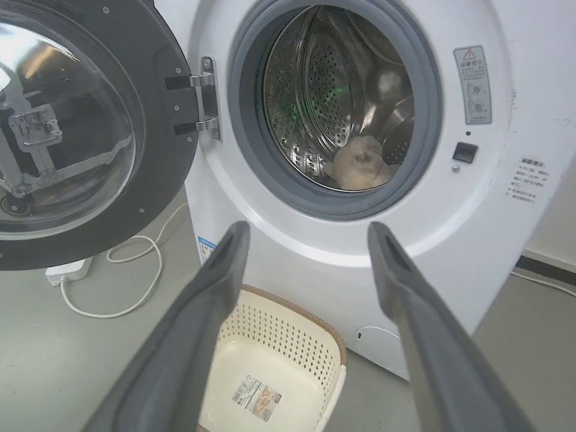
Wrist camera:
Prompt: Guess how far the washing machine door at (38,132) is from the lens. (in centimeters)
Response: 38.0 cm

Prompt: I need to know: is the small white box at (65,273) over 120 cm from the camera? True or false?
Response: false

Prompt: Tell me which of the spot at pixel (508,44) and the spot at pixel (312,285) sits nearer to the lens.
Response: the spot at pixel (508,44)

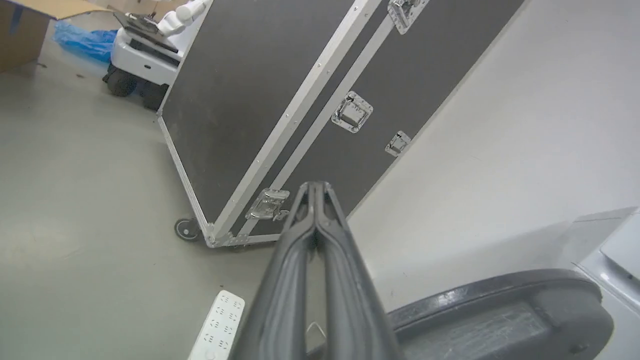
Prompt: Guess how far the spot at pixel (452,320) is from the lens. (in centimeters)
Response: 16.4 cm

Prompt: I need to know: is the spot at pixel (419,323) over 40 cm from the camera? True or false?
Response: false

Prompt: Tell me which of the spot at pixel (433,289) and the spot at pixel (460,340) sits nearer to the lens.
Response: the spot at pixel (460,340)

